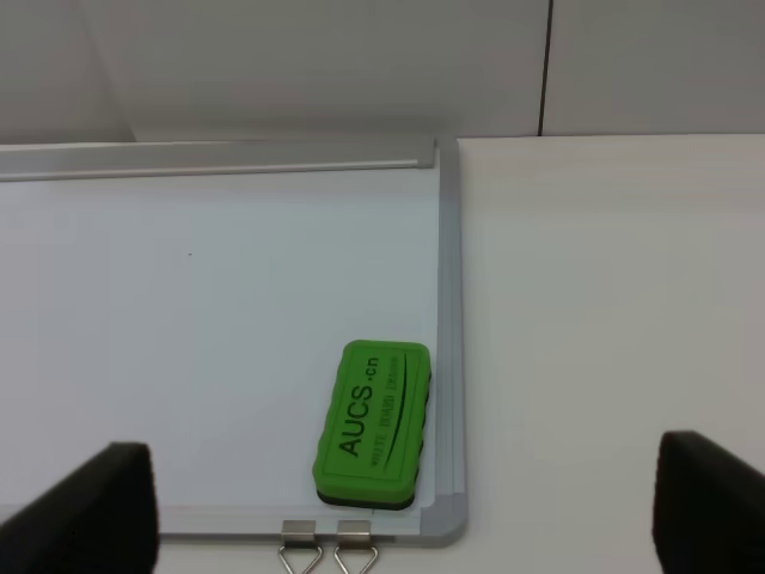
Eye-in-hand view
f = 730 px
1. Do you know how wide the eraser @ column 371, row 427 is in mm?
58 millimetres
